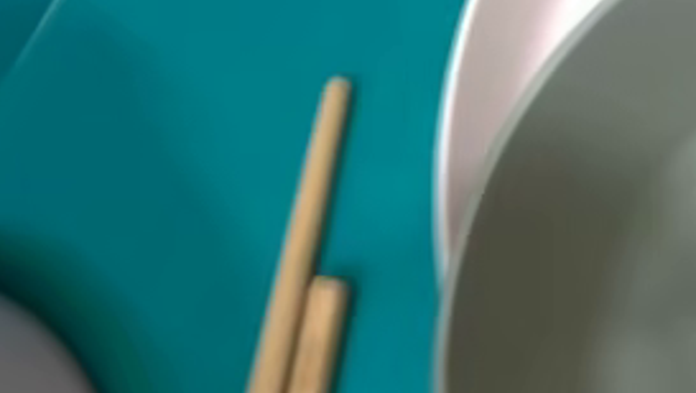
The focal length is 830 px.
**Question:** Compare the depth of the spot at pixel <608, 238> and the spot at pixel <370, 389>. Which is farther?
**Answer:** the spot at pixel <370, 389>

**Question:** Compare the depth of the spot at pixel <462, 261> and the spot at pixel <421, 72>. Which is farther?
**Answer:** the spot at pixel <421, 72>

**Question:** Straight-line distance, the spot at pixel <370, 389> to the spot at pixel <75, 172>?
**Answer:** 8.4 cm

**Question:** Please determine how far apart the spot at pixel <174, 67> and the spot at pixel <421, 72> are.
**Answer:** 5.6 cm

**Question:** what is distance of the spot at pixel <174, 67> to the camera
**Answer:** 18.6 cm

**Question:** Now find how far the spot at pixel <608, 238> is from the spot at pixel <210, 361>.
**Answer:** 8.7 cm

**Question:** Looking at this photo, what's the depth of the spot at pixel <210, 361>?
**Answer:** 17.3 cm

